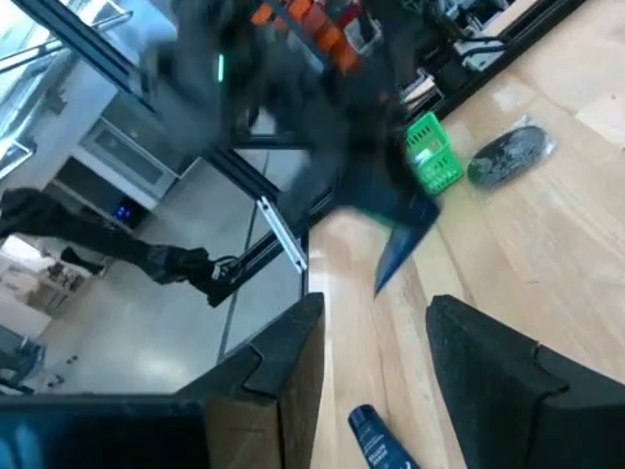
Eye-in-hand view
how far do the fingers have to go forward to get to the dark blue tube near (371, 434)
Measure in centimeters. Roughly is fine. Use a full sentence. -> The forward distance from the fingertips along the gripper's pointing direction to the dark blue tube near (371, 434) is 19 cm.
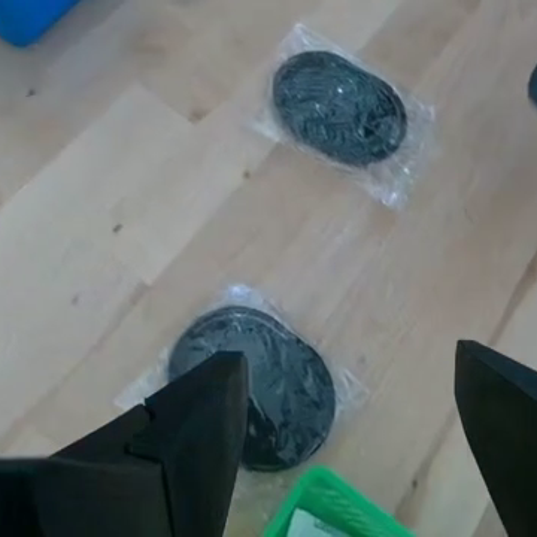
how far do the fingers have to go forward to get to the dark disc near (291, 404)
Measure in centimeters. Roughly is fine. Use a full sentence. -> The forward distance from the fingertips along the gripper's pointing direction to the dark disc near (291, 404) is 13 cm.
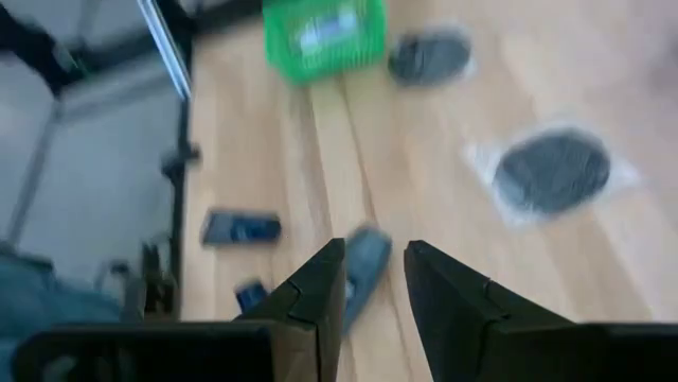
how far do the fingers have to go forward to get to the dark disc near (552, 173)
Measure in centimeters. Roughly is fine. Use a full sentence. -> The forward distance from the fingertips along the gripper's pointing direction to the dark disc near (552, 173) is 21 cm.
